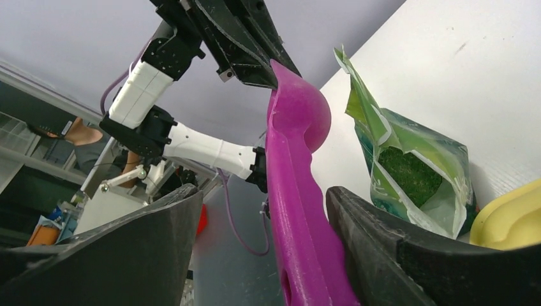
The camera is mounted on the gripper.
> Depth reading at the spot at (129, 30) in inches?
~27.2 inches
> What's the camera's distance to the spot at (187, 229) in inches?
~4.7 inches
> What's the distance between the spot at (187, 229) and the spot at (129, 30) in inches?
~29.0 inches
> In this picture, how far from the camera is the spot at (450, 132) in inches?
~18.9 inches
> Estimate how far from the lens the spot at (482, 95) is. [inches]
~18.4 inches
